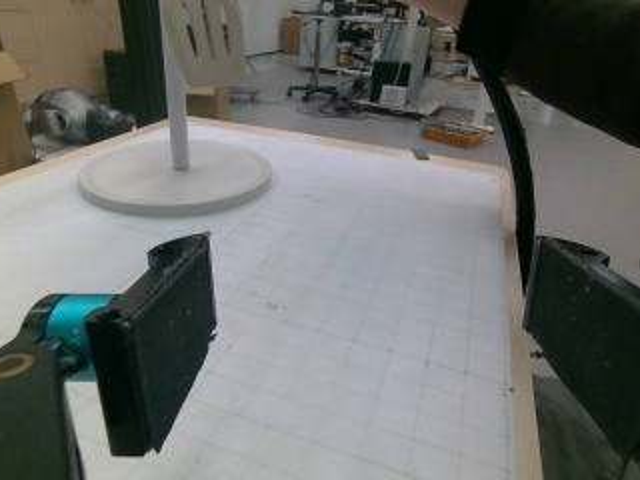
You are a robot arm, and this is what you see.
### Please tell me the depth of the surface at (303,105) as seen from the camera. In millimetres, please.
3617 millimetres

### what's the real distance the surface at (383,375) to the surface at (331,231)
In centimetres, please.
18.0 centimetres

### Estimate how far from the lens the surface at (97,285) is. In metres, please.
0.320 metres

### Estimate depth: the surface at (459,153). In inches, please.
112.4 inches

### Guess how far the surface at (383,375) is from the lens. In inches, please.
10.2 inches

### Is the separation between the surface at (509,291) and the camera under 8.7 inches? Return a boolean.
False

